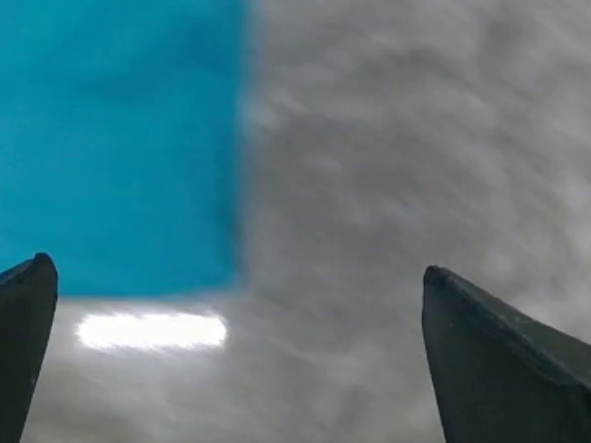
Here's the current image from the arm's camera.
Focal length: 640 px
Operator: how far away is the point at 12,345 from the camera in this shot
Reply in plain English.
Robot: In this image, the depth of the point at 12,345 is roughly 0.122m.
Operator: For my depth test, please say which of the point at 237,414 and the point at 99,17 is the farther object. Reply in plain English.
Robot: In this photo, of the point at 237,414 and the point at 99,17, the more distant one is the point at 237,414.
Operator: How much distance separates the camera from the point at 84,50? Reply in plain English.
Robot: Relative to the camera, the point at 84,50 sits at a depth of 0.267m.
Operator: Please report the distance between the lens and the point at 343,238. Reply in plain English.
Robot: The z-distance from the camera to the point at 343,238 is 0.295m.
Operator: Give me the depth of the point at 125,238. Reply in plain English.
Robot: The point at 125,238 is at a depth of 0.286m.
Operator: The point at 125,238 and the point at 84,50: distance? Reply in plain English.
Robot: Straight-line distance, the point at 125,238 to the point at 84,50: 0.084m.
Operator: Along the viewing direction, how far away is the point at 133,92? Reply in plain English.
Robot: From the viewpoint of this photo, the point at 133,92 is 0.273m away.
